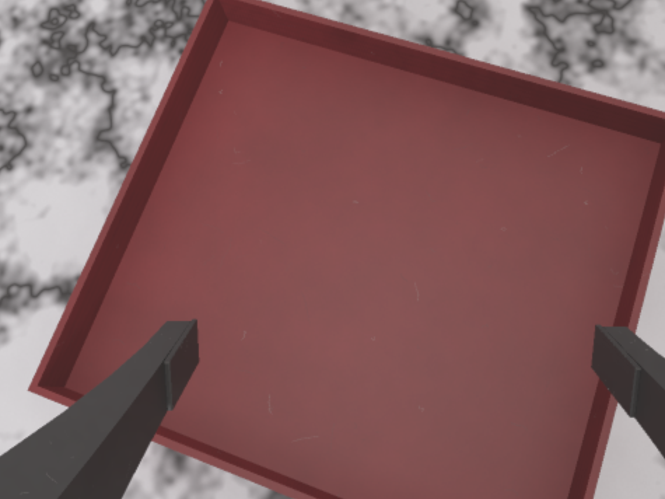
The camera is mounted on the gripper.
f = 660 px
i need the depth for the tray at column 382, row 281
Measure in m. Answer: The tray at column 382, row 281 sits about 0.249 m away.
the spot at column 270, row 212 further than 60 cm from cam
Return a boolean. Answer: false
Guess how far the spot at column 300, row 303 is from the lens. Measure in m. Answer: 0.250 m, roughly.
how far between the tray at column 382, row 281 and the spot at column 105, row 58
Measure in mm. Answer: approx 157 mm
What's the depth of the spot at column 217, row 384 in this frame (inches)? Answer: About 9.7 in.
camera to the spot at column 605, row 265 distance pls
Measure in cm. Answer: 24.1 cm.
